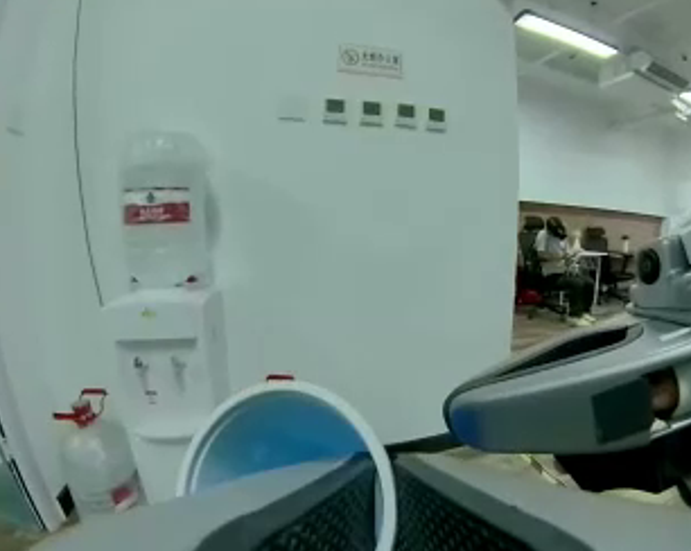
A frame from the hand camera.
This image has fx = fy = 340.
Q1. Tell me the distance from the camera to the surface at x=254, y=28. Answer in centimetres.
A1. 109.9 centimeters

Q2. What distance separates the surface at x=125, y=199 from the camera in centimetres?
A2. 88.8 centimeters

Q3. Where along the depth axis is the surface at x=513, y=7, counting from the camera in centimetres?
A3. 127.2 centimeters

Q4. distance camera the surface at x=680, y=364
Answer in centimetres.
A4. 9.1 centimeters

